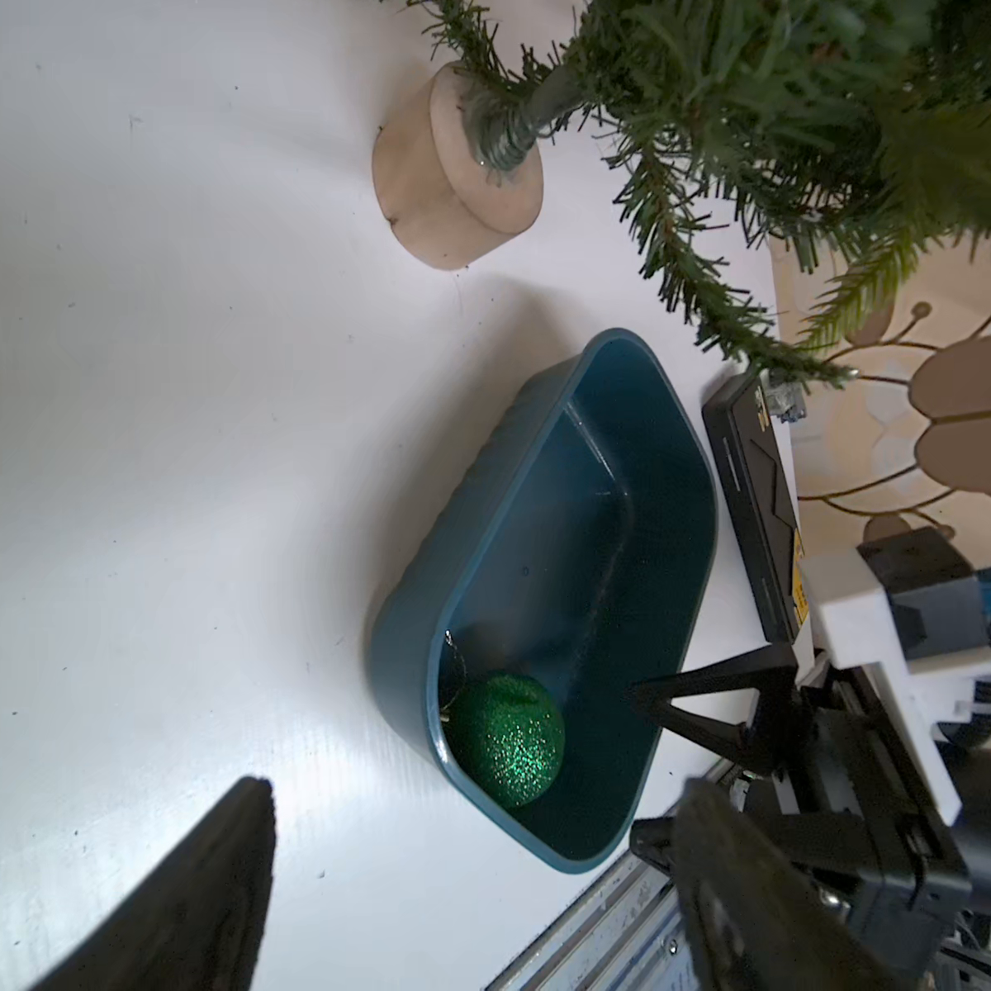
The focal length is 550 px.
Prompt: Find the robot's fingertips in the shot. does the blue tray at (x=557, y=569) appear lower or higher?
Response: Higher

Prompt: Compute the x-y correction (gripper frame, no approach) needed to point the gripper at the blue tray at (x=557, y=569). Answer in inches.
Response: 2.0 in to the right; 4.3 in down

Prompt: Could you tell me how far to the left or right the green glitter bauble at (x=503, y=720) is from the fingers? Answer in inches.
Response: 0.5 in to the right

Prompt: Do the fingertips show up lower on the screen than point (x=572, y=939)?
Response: No

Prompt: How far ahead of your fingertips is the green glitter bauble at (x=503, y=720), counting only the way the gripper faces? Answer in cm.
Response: About 11.8 cm

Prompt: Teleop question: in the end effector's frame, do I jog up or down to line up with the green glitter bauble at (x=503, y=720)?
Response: Down

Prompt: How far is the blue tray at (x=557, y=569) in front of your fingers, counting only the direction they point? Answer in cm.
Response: About 23.0 cm

